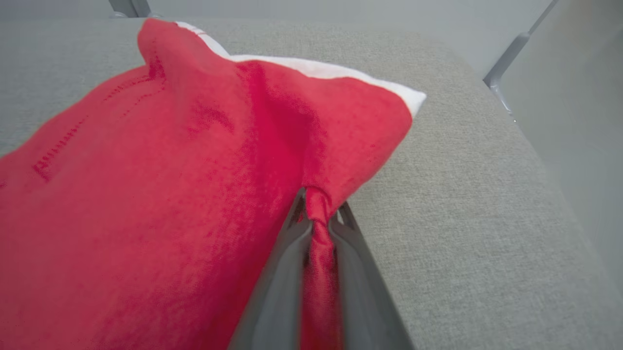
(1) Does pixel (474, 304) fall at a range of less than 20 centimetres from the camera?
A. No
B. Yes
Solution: B
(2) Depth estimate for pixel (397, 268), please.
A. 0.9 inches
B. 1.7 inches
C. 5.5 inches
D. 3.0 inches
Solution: C
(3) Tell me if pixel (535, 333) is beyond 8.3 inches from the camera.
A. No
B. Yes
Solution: A
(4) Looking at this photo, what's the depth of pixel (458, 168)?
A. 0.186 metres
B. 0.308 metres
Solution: A
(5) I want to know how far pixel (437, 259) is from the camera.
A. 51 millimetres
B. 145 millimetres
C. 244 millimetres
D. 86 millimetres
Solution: B
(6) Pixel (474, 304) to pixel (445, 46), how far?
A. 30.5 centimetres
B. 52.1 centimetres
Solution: A
